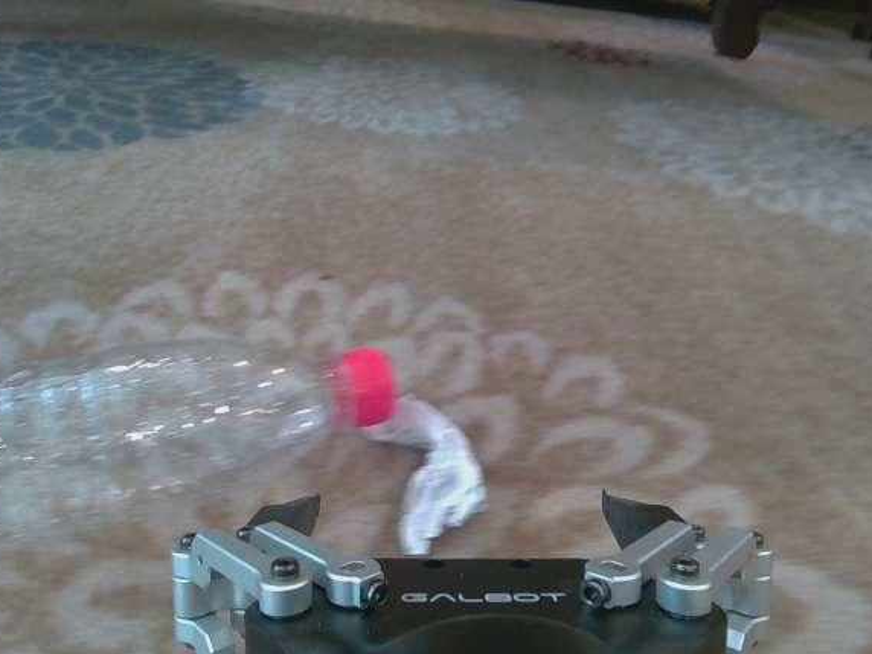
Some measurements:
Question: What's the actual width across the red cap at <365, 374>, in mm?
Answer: 23 millimeters

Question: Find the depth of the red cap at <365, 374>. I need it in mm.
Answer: 239 millimeters

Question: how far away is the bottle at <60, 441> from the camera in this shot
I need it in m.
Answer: 0.187 meters

